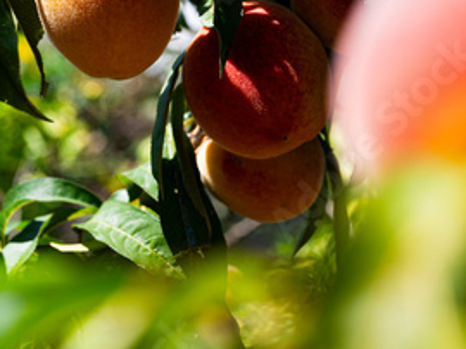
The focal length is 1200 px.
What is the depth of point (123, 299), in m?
0.290
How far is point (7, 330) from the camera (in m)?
0.281
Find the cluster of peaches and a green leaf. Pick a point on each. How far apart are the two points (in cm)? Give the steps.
Cluster of peaches: pixel (271, 38), depth ≈ 59.1 cm
Green leaf: pixel (185, 194), depth ≈ 61.3 cm
Gap across the image ≈ 9.0 cm
Depth gap = 61.3 - 59.1 = 2.2 cm
Straight-line distance = √(gap across the image² + depth gap²) = √(9.0² + 2.2²) = 9.3 cm
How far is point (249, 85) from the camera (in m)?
0.588
